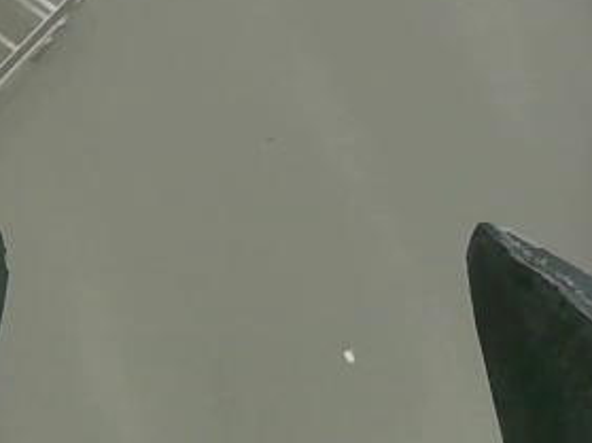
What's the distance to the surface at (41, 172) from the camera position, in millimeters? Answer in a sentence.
The camera is separated from the surface at (41, 172) by 485 mm.
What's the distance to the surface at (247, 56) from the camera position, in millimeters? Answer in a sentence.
The camera is separated from the surface at (247, 56) by 574 mm.
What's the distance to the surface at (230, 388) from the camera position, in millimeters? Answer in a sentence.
The camera is separated from the surface at (230, 388) by 487 mm.
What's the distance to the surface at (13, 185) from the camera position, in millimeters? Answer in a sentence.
The camera is separated from the surface at (13, 185) by 476 mm.
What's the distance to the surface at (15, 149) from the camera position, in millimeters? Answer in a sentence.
The camera is separated from the surface at (15, 149) by 484 mm.
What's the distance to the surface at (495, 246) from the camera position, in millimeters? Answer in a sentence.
The camera is separated from the surface at (495, 246) by 139 mm.
